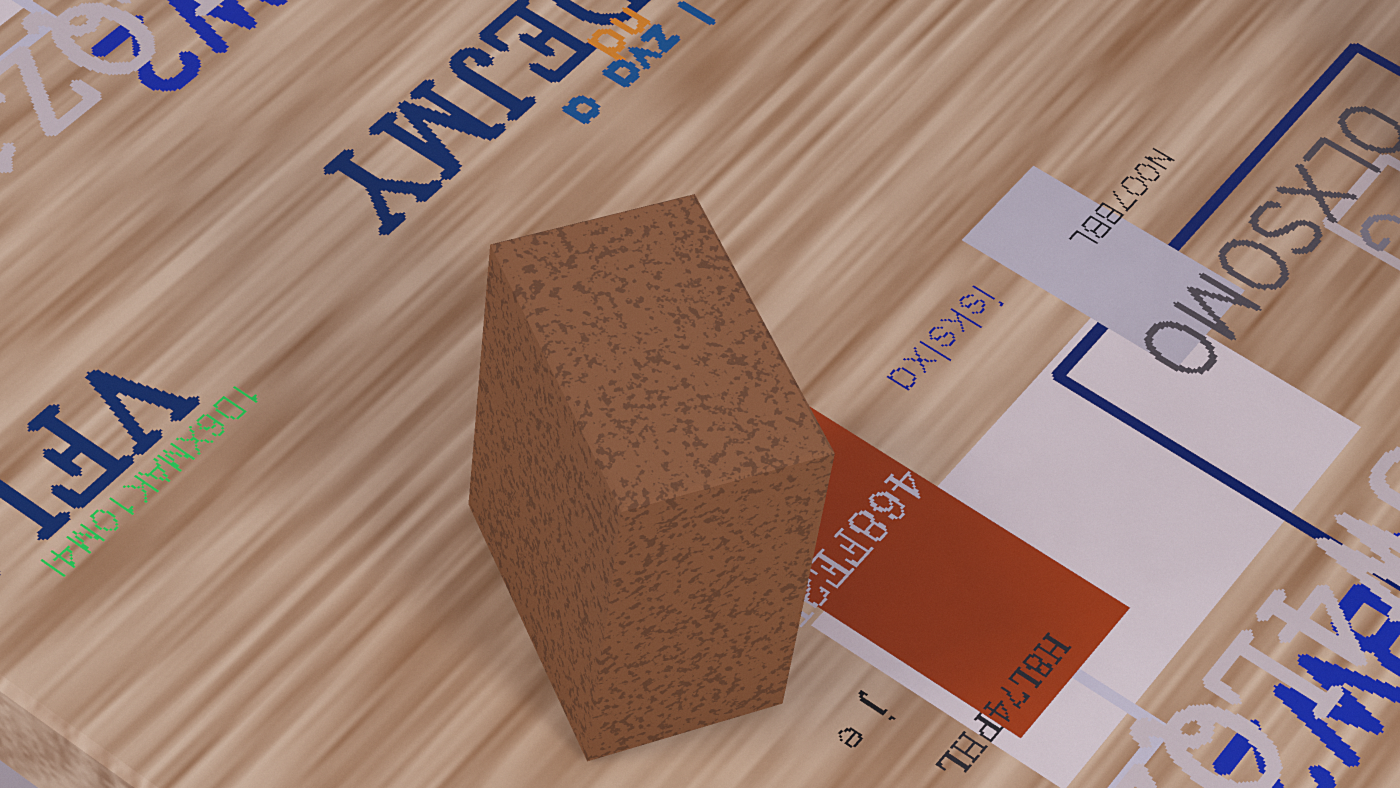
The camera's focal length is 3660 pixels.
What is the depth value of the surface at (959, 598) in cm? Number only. 74.1
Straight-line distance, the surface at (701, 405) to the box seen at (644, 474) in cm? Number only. 1.9
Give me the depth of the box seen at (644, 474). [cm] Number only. 64.9
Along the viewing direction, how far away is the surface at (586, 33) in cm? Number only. 83.1
